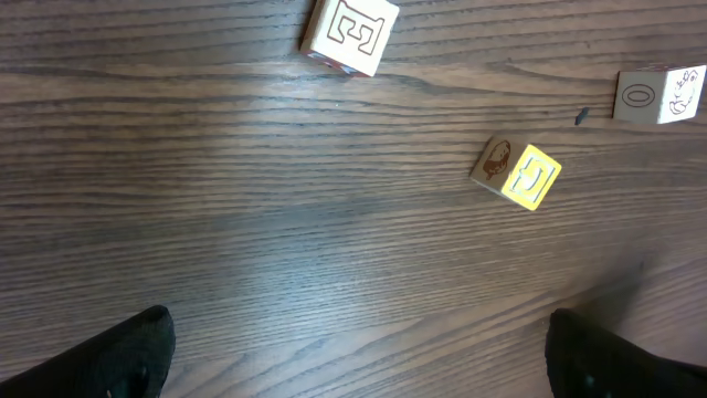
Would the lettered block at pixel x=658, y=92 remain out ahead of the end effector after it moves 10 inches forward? Nope.
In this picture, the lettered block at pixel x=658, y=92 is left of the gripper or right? right
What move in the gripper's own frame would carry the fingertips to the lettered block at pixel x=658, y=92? 7.0 inches right, 1.5 inches up and 5.6 inches forward.
